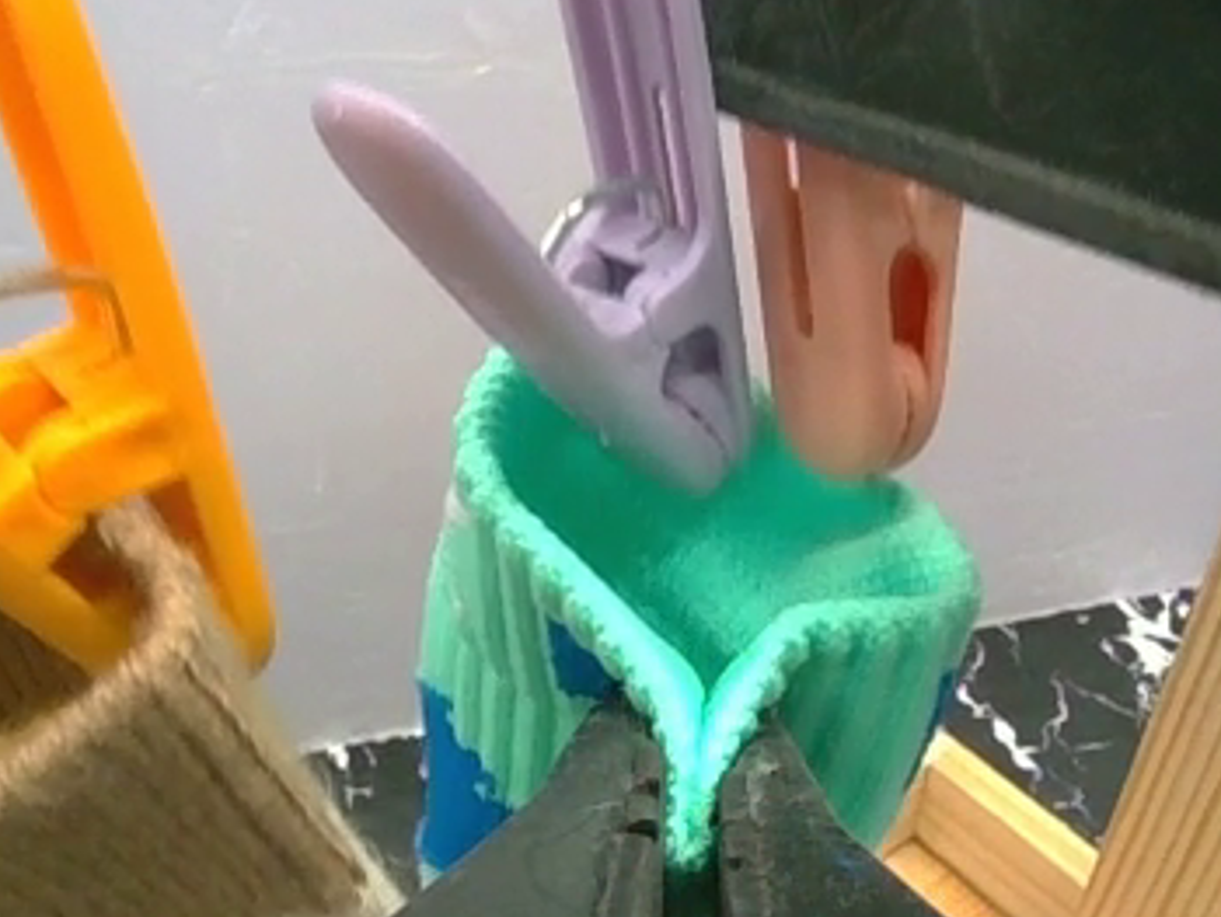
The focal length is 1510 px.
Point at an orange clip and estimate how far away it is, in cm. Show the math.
Pixel: (849, 224)
Edge pixels: (762, 303), (950, 303)
Span in the image = 950 − 762 = 188 px
True span ≈ 1.8 cm
Distance from the camera = focal length × true span ÷ span in the image = 1510 × 1.8 ÷ 188 = 14.5 cm
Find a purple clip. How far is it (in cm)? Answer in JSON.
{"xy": [605, 301], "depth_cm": 13.8}
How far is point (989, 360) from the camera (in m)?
0.608
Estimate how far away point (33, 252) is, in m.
0.471
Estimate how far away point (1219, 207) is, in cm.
10.1
